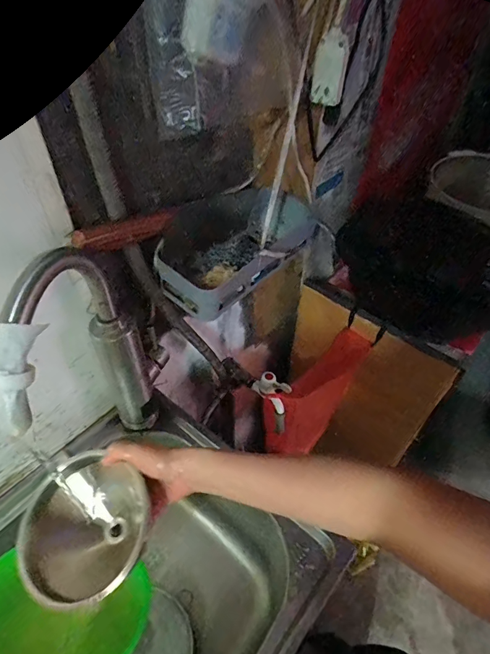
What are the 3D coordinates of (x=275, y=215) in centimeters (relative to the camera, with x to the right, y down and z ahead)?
(4.5, -16.5, 61.1)

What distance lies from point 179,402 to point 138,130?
0.497 metres

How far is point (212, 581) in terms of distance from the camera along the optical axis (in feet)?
2.084

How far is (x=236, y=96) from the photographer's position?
497 millimetres

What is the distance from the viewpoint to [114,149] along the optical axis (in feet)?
1.358

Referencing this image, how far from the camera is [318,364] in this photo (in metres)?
0.906

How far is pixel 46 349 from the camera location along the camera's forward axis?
0.474 metres

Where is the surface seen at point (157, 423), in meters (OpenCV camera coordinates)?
(-0.131, 0.144, 0.617)

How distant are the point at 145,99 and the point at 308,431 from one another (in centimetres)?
76.0

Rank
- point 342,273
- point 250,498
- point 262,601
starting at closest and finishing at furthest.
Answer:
point 250,498, point 262,601, point 342,273

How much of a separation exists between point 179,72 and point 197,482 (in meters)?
0.402

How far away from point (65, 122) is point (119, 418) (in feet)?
1.277

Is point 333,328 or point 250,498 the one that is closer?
point 250,498

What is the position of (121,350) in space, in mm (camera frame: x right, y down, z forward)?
(-151, 28, 503)

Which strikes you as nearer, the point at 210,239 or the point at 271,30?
the point at 271,30

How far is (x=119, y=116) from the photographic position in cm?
39.8

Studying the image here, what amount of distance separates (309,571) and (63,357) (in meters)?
0.391

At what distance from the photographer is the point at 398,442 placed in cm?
86.7

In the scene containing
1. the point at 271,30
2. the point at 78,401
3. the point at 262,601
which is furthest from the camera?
the point at 262,601

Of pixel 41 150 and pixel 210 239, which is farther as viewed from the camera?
pixel 210 239

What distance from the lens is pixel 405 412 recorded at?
0.832m

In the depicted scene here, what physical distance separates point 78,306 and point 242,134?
0.990 feet

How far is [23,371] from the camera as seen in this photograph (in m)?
0.308
